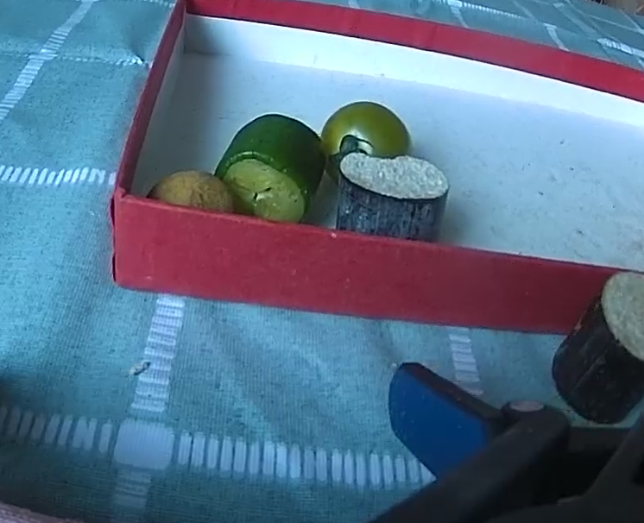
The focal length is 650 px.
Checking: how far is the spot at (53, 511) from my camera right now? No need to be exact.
13 cm
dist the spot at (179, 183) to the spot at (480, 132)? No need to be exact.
18 cm
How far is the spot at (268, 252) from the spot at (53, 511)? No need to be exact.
9 cm
